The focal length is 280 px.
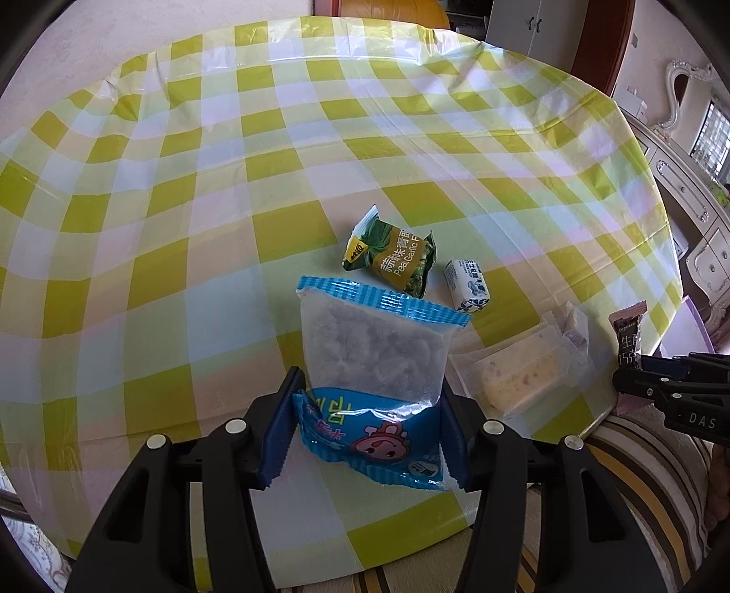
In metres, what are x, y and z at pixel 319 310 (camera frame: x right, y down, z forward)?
(-0.018, 0.002, 0.106)

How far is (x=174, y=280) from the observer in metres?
0.17

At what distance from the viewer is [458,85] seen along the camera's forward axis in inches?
14.49

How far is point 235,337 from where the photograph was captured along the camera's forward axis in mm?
151

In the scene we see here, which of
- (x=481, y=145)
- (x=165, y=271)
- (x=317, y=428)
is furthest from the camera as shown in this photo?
(x=481, y=145)

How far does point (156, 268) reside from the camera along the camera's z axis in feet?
0.57

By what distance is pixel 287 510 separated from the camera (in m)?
0.10

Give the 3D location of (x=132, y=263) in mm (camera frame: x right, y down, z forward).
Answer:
(-195, -34, 174)

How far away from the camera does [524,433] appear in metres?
0.13

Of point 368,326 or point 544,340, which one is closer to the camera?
point 368,326

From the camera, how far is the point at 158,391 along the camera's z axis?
0.13 metres

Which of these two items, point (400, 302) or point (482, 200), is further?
point (482, 200)

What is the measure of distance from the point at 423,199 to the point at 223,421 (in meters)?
0.23

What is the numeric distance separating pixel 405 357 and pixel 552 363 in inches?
4.01

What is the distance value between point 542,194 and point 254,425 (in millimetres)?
354

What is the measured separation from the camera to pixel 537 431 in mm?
132

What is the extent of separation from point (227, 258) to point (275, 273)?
4.1cm
